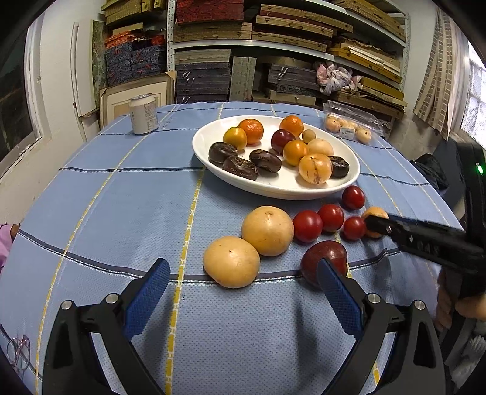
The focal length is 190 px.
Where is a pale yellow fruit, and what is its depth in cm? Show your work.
Pixel: (267, 228)
Edges: (250, 212), (288, 247)
Size in pixels = sqrt((288 - 250)^2 + (247 - 212)^2) = 52 px
True size: about 4.4 cm
Depth = focal length * true size / size in pixels = 190 * 4.4 / 52 = 16.1 cm
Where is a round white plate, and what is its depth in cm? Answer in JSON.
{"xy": [297, 190], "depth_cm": 17.6}
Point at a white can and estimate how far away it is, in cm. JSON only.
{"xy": [142, 106], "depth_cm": 31.6}
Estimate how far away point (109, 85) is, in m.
0.99
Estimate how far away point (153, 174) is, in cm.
24.9
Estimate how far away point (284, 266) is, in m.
0.16
